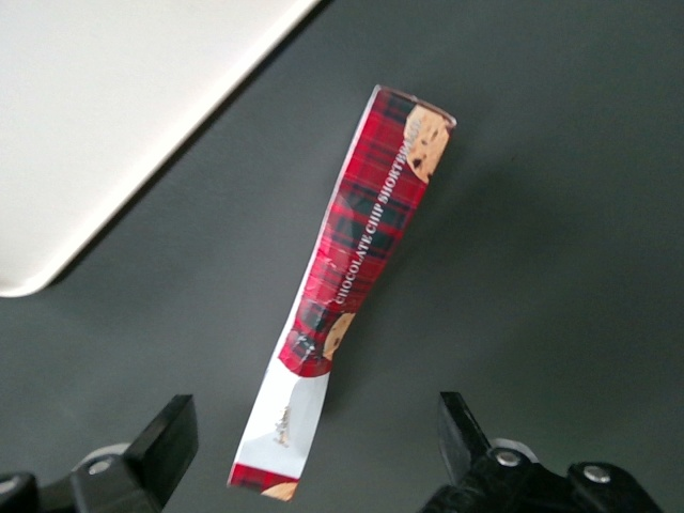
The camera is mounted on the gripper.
<question>how far till the fingertips are even with the red cookie box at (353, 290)
(Unit: millimeters) Just the number.</question>
<answer>42</answer>
<question>In image terms, is the red cookie box left of the end effector? Reply YES or NO.</question>
<answer>NO.</answer>
<question>camera image wise should i go up or down to be aiming at the red cookie box</question>
<answer>up</answer>
